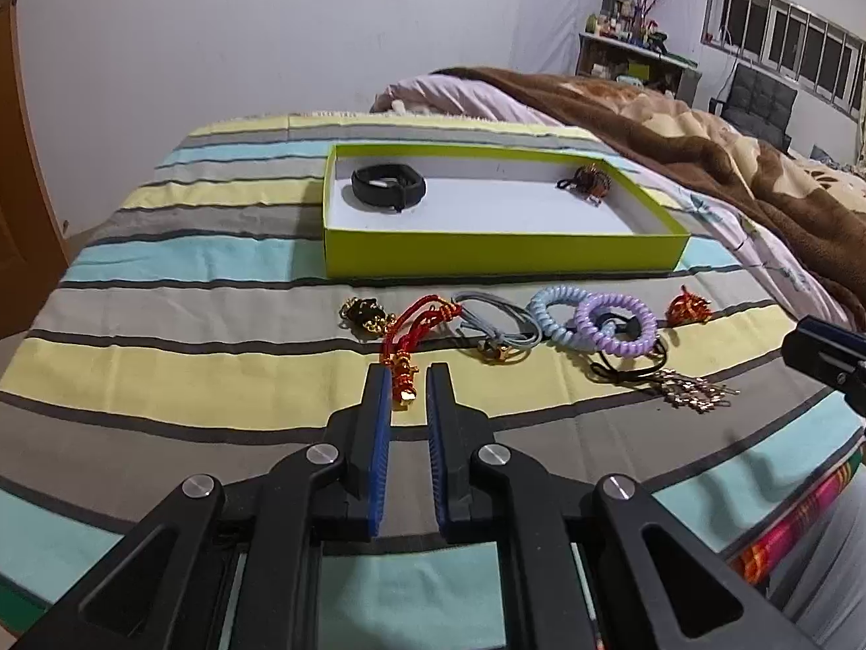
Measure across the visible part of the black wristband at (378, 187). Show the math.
Actual size ≈ 5.9 cm
Edges: (352, 187), (426, 187)
Apparent size = 426 - 352 = 74 px
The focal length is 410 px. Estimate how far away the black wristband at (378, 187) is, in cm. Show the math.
Depth = focal length * actual size / apparent size = 410 * 5.9 / 74 = 32.7 cm
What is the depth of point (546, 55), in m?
2.004
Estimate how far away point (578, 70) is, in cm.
224.0
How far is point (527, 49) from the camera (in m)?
1.880
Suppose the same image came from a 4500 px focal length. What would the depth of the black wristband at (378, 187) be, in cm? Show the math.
Depth = focal length * actual size / apparent size = 4500 * 5.9 / 74 = 358.8 cm
